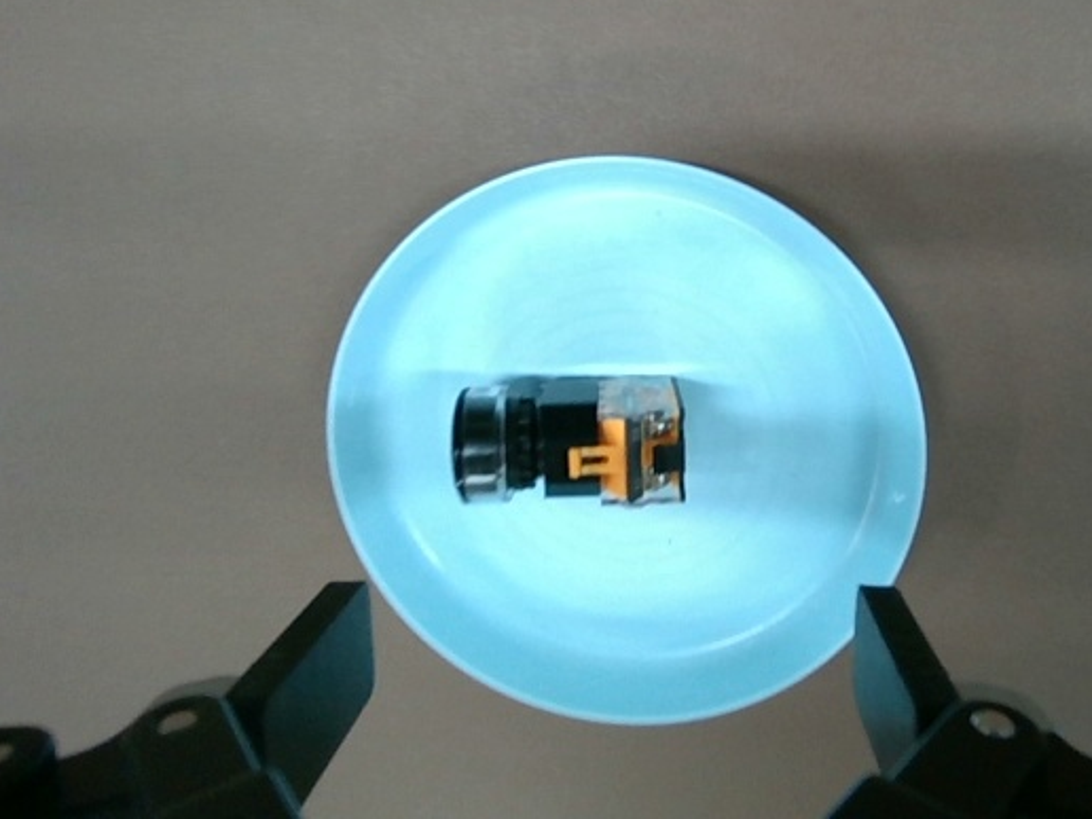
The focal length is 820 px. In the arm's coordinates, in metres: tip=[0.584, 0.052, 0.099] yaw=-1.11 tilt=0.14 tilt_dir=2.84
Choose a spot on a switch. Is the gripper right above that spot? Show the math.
Switch: at (570, 443)
Going straight down, the gripper lands at: (651, 492)
Gap right in the image ≈ -0.023 m
Gap up in the image ≈ 0.015 m
Image right, in the arm's axes = (cos(yaw), sin(yaw)) = (cos(-1.11), sin(-1.11)) = (0.445, -0.896)
Image up, in the arm's axes = (-sin(yaw), cos(yaw)) = (0.896, 0.445)
Move = gap right * image right + gap up * image up = -0.023 * (0.445, -0.896) + 0.015 * (0.896, 0.445) = (0.003, 0.027) m
Goal = tip + move = (0.584, 0.052) + (0.003, 0.027) = (0.587, 0.079) m
Distance to move = sqrt(0.003^2 + 0.027^2) = 0.027 m
Lined up (within 0.02 m)? 0.027 >= 0.02, so no
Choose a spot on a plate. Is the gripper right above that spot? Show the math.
Plate: at (828, 335)
Going straight down, the gripper lands at: (651, 492)
Gap right in the image ≈ 0.052 m
Gap up in the image ≈ 0.039 m
Image right, in the arm's axes = (cos(yaw), sin(yaw)) = (cos(-1.11), sin(-1.11)) = (0.445, -0.896)
Image up, in the arm's axes = (-sin(yaw), cos(yaw)) = (0.896, 0.445)
Move = gap right * image right + gap up * image up = 0.052 * (0.445, -0.896) + 0.039 * (0.896, 0.445) = (0.058, -0.029) m
Goal = tip + move = (0.584, 0.052) + (0.058, -0.029) = (0.642, 0.023) m
Distance to move = sqrt(0.058^2 + (-0.029)^2) = 0.065 m
Lined up (within 0.02 m)? 0.065 >= 0.02, so no
